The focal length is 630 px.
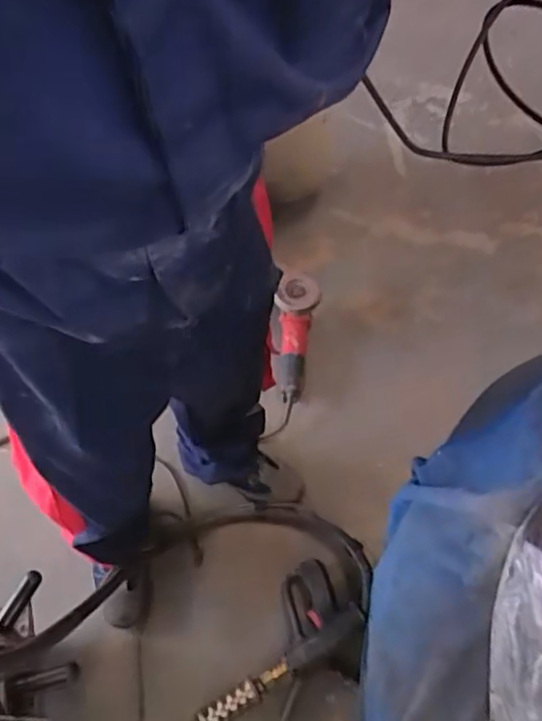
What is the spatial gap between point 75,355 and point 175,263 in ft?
0.446

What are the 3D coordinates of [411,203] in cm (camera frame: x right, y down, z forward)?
(39.0, -43.6, 176.7)

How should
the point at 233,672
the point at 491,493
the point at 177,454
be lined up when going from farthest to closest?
the point at 177,454 → the point at 233,672 → the point at 491,493

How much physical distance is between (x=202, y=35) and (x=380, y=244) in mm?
1493

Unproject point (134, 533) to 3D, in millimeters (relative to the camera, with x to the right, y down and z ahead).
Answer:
(-236, 299, 1075)

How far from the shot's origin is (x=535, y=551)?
472 mm

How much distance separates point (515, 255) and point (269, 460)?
2.788 ft

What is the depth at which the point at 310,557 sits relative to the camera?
1.202 metres

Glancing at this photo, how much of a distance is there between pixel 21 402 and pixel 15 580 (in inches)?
30.51

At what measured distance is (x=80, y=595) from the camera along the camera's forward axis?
3.914 feet

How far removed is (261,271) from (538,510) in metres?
0.361

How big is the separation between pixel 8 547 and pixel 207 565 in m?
0.402

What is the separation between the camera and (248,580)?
118.6 centimetres

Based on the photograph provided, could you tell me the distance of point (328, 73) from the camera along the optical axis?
329mm

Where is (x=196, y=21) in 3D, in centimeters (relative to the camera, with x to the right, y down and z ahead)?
(-2.9, -13.2, 25.1)

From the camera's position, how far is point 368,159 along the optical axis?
1840 millimetres

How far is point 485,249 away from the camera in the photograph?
1.648m

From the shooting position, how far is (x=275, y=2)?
275 mm

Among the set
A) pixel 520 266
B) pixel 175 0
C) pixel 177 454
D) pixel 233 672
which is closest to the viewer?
pixel 175 0

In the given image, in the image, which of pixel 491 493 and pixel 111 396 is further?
pixel 111 396

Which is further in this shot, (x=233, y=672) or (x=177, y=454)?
(x=177, y=454)

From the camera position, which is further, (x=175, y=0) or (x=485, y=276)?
(x=485, y=276)

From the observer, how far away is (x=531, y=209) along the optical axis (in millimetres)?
1671
